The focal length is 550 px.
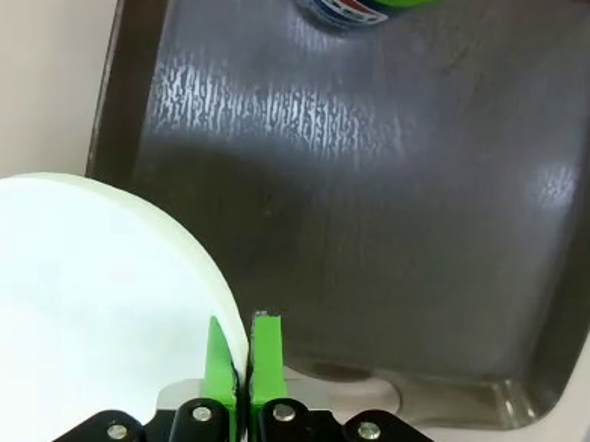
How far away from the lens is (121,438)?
0.093 metres

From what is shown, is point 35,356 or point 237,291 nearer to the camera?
point 35,356

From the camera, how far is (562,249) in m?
0.302

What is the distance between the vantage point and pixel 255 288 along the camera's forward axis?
0.287 metres

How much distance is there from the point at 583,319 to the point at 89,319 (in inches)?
10.59

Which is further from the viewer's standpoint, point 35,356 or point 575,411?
point 575,411

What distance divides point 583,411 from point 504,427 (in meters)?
0.092

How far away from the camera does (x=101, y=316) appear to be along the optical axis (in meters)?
0.154

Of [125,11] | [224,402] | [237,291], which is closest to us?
[224,402]

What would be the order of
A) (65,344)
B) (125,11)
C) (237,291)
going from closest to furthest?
(65,344) < (125,11) < (237,291)

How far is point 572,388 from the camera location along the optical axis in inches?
13.10

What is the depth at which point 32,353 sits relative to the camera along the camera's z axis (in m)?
0.157

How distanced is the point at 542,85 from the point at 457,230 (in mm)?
94

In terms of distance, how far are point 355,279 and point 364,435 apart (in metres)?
0.193

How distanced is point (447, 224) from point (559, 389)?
12.8 centimetres

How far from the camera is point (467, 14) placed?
26.3 cm

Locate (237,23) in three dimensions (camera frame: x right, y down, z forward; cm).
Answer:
(-2.6, -9.5, 25.1)

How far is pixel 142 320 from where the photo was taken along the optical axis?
6.12 inches

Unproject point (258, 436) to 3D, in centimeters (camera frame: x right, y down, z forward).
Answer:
(-0.6, 4.1, 9.9)

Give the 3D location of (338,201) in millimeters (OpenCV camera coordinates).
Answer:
(22, -10, 279)

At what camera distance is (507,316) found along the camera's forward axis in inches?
12.15

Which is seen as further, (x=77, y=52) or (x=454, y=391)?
(x=454, y=391)

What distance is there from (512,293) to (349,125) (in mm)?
140
